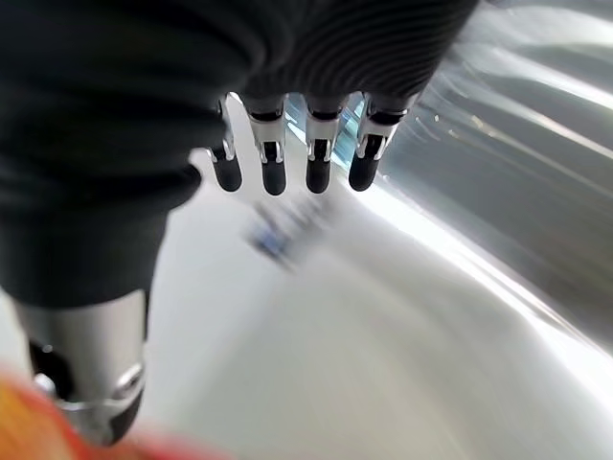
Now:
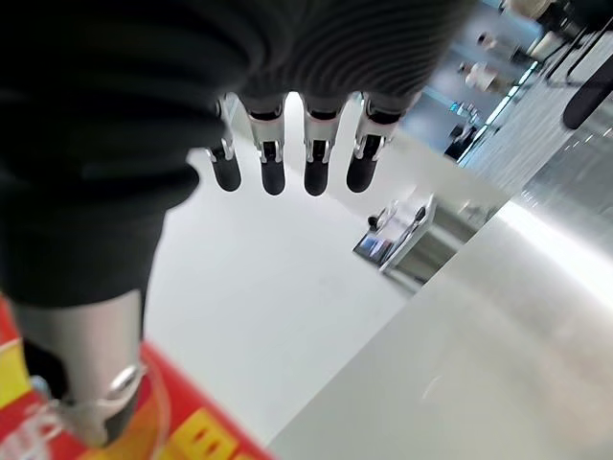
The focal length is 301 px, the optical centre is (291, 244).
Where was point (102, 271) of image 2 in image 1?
on the gripper
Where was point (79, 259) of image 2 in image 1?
on the gripper
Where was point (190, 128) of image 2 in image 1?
on the gripper
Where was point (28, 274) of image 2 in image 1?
on the gripper
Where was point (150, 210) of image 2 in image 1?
on the gripper
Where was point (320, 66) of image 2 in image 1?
on the gripper
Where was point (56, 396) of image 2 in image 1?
on the gripper
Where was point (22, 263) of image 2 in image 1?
on the gripper
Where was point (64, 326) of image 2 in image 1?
on the gripper
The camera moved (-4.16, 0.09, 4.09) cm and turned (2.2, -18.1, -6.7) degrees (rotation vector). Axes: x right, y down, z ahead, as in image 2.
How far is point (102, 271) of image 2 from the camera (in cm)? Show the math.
Match in image 1: it moves with the camera, so can't triangulate
Estimated depth ≈ 6.9 cm
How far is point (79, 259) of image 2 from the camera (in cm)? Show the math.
Match in image 1: it moves with the camera, so can't triangulate
Estimated depth ≈ 6.5 cm
